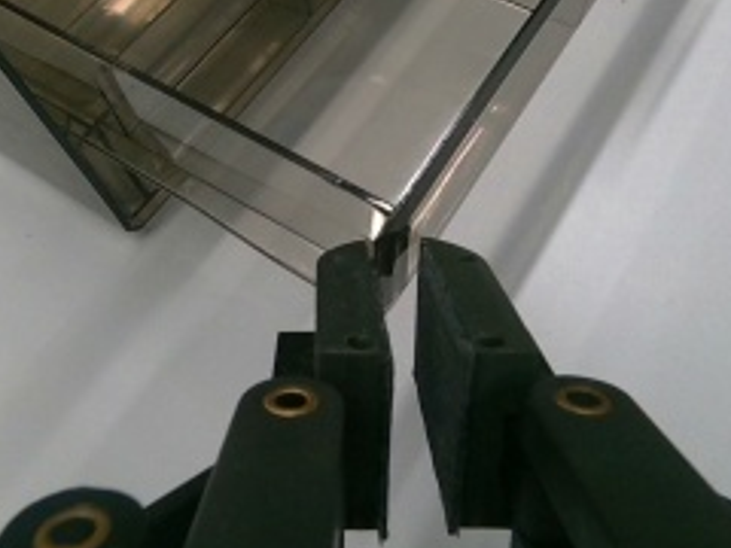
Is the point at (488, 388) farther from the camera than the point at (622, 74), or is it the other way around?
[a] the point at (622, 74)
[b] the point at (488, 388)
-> a
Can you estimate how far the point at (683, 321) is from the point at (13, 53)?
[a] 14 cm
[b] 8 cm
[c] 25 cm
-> a
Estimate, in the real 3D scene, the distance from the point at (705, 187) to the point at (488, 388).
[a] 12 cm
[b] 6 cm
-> a
